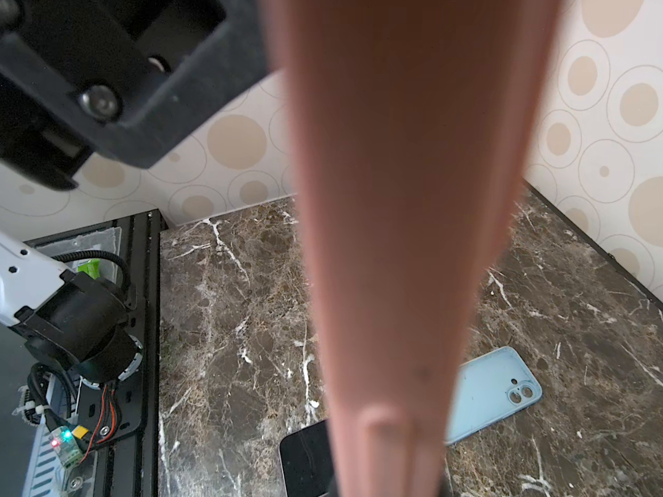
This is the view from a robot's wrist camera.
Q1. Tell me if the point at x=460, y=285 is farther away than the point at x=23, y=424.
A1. No.

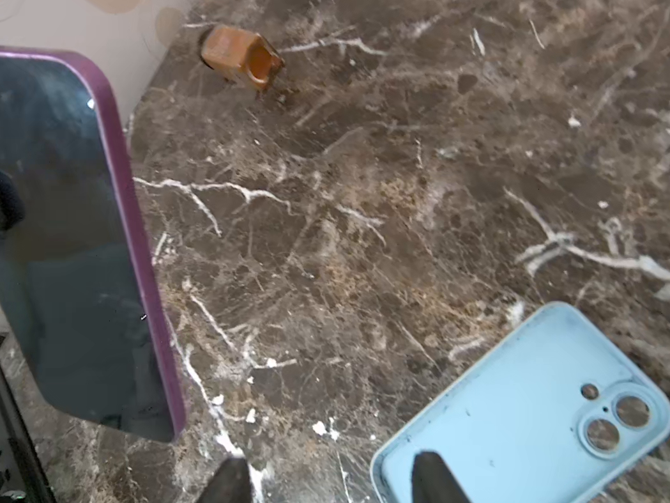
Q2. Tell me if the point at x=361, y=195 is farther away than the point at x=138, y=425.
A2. Yes.

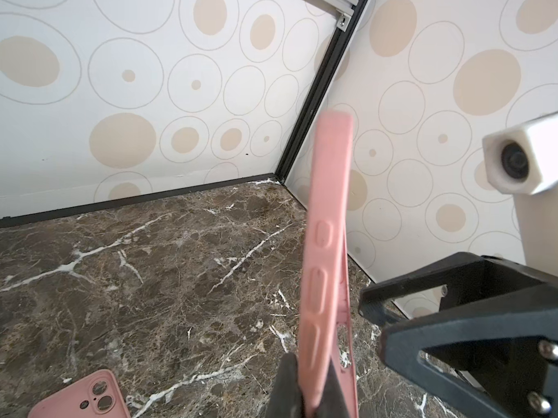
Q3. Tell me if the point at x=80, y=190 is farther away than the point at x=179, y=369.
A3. Yes.

